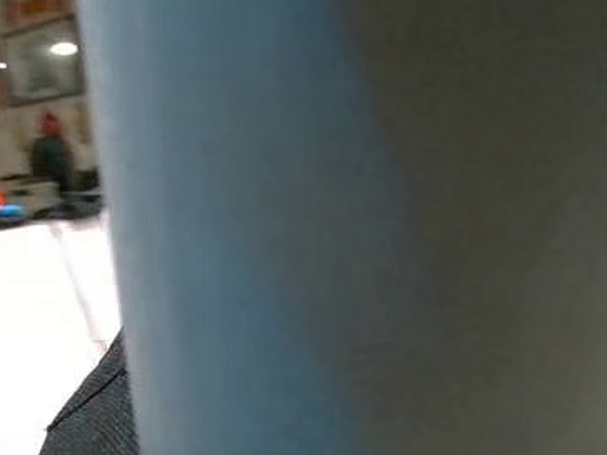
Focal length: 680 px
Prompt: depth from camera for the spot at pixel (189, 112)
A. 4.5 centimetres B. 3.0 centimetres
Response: A. 4.5 centimetres

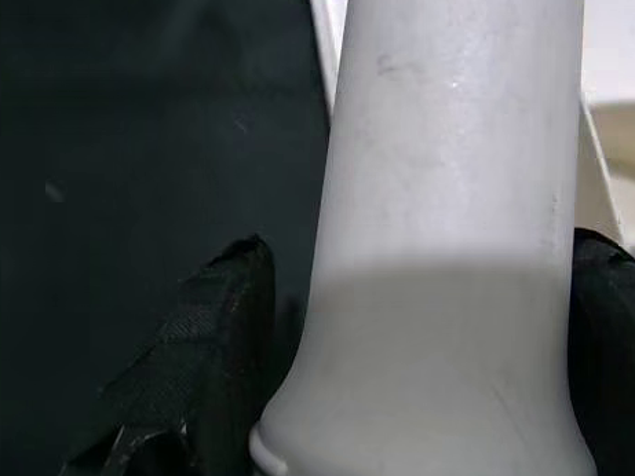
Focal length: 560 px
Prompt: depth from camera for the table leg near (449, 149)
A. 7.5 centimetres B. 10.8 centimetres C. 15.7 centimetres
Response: A. 7.5 centimetres

